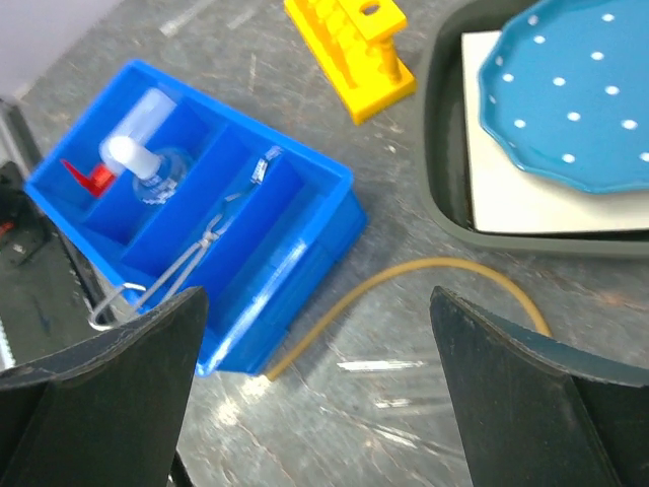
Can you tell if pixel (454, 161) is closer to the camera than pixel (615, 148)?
no
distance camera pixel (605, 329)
295 millimeters
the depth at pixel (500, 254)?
338 millimeters
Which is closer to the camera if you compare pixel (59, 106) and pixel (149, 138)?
pixel (149, 138)
